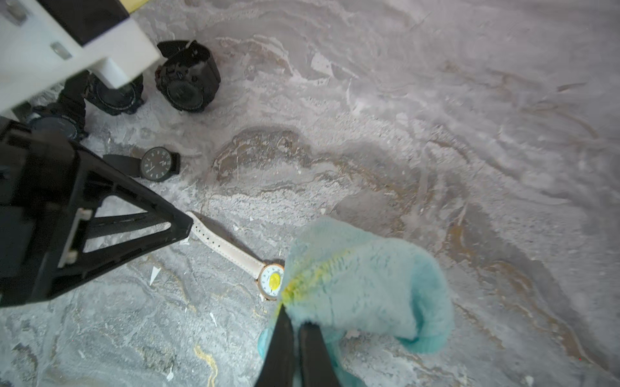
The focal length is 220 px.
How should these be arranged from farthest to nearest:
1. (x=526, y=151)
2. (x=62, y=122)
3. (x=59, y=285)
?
(x=62, y=122), (x=526, y=151), (x=59, y=285)

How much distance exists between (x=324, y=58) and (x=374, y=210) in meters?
0.18

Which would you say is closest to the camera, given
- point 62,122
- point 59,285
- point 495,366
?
point 59,285

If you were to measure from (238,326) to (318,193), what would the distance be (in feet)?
0.48

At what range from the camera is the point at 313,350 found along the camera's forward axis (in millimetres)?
67

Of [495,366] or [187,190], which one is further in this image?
[187,190]

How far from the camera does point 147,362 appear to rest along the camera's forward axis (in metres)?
0.22

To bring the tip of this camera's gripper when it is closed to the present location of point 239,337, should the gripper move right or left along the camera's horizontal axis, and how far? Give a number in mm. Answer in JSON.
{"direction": "left", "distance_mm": 62}

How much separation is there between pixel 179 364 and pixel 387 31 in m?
0.41

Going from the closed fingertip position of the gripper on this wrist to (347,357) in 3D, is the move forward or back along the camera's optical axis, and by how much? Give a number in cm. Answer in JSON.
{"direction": "forward", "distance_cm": 9.8}

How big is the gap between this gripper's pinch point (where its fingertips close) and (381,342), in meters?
0.14

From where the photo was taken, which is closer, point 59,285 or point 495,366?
point 59,285

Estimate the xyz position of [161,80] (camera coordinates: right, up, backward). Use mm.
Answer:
(-158, 120, -253)

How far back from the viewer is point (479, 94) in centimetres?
21.8

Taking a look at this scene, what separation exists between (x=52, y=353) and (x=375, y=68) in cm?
47.6

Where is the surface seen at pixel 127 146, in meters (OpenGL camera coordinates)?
(-0.227, 0.055, -0.289)

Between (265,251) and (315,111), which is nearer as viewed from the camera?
(265,251)

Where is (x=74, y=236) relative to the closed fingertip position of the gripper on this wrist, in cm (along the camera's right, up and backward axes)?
(-11.6, 3.0, -1.3)

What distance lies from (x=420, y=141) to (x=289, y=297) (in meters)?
0.21

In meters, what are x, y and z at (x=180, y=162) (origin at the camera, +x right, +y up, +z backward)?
(-0.145, 0.033, -0.269)

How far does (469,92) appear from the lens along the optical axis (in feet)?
0.72

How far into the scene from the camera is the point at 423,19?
24.7cm

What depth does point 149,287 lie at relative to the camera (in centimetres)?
24.1

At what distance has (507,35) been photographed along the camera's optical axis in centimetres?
22.5

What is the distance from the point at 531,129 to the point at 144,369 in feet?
1.45

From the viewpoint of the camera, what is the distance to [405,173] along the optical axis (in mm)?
216

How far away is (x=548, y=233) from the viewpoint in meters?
0.18
